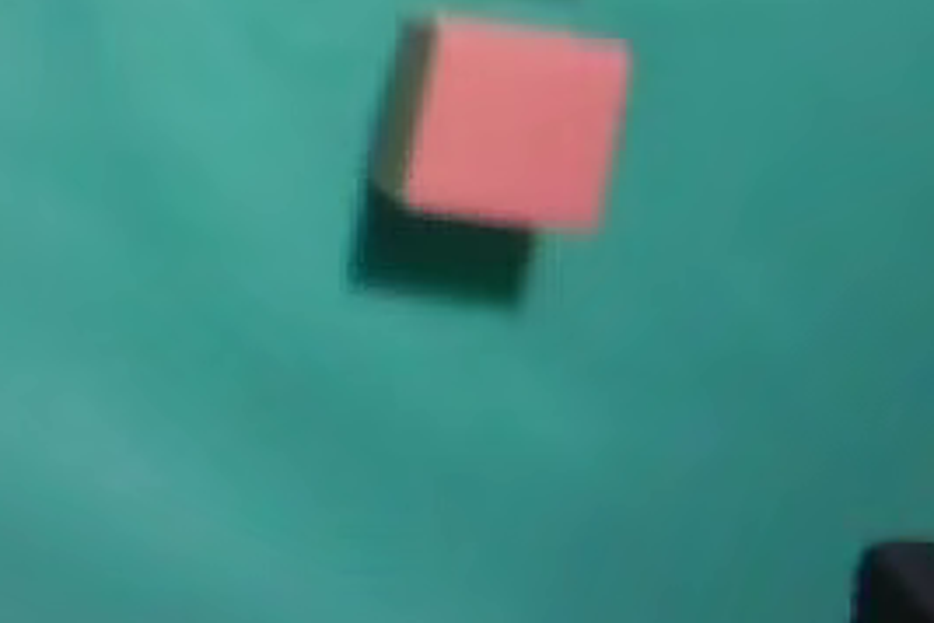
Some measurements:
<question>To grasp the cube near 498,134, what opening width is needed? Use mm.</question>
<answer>37 mm</answer>
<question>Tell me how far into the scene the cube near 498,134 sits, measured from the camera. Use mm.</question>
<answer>259 mm</answer>
